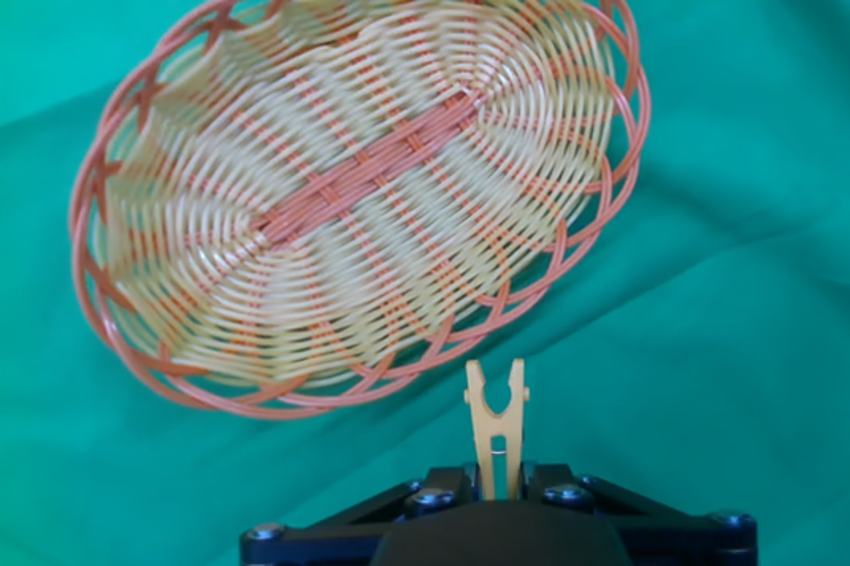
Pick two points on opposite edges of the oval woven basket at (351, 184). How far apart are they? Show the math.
Real span ≈ 18.8 cm
Edge pixels: (70, 210), (617, 210)
Span in pixels = 617 - 70 = 547 px
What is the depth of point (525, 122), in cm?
29.8
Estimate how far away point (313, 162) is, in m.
0.272
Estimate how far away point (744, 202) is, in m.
0.361
